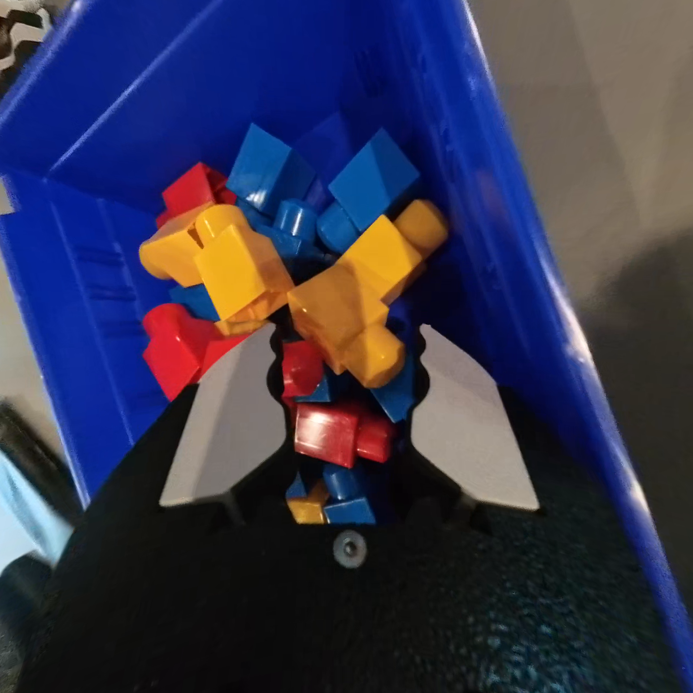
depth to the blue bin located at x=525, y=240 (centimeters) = 7
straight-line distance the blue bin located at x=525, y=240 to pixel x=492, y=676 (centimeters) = 8
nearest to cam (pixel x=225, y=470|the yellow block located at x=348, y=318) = pixel x=225, y=470
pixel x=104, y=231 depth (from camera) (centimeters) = 18
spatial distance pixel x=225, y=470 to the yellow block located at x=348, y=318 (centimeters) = 8
